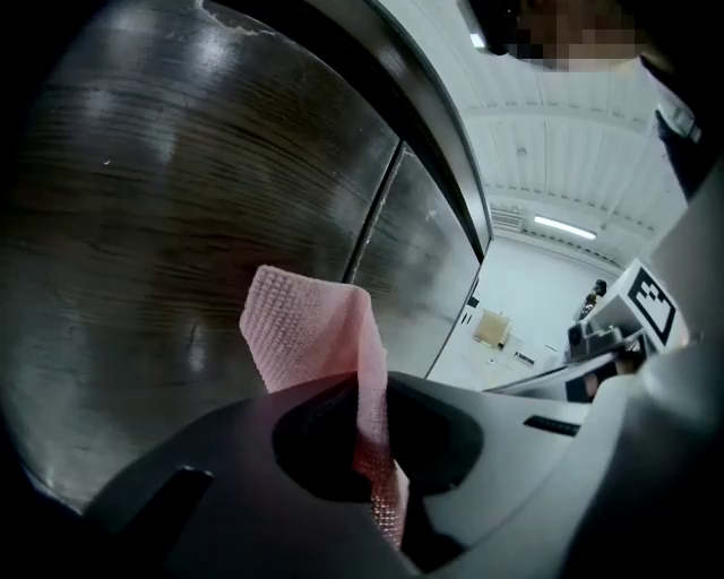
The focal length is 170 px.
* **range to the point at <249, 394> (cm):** 9.5
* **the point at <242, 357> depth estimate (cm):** 8.5
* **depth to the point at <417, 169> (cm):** 12.1
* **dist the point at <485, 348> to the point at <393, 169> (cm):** 342.2
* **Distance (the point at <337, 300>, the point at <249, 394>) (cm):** 9.3
